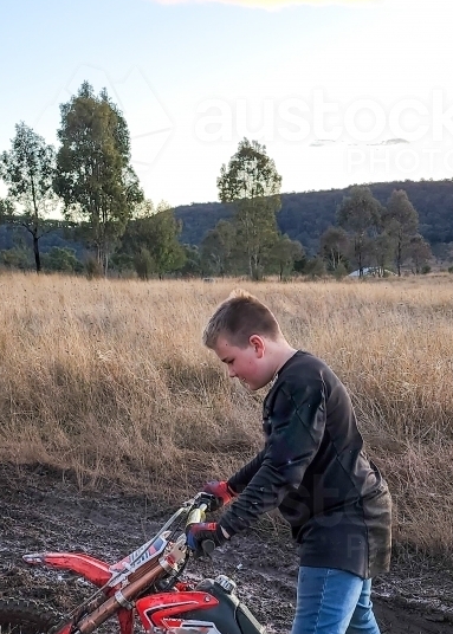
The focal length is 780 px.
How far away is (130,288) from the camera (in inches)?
829

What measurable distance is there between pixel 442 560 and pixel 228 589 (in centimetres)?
251

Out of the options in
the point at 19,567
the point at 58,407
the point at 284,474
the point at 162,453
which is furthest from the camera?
the point at 58,407

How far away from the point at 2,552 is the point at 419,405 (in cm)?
387

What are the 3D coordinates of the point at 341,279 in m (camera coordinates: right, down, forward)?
(6.33, -2.00, 43.57)

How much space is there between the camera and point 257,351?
2.88m

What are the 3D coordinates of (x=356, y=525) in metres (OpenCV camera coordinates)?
(0.48, 0.78, 2.84)

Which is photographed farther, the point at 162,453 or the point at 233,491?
the point at 162,453

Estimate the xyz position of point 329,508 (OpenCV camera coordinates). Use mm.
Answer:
(383, 711, 2848)

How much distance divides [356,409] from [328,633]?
4.46m

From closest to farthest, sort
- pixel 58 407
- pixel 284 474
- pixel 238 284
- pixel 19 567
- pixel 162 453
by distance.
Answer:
pixel 284 474 < pixel 19 567 < pixel 162 453 < pixel 58 407 < pixel 238 284

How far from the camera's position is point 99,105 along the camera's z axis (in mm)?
40260

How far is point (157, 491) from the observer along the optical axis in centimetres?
620

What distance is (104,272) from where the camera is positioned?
117 ft

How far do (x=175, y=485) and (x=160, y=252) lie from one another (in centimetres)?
4158

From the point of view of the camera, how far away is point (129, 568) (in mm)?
2954

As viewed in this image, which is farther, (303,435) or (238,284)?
(238,284)

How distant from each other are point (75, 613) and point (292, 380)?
127 cm

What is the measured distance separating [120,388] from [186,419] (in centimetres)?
111

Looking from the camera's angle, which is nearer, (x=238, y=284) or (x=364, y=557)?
(x=364, y=557)

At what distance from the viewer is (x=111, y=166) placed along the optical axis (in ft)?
129

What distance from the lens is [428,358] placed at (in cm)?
822

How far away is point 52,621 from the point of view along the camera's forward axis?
10.3 feet
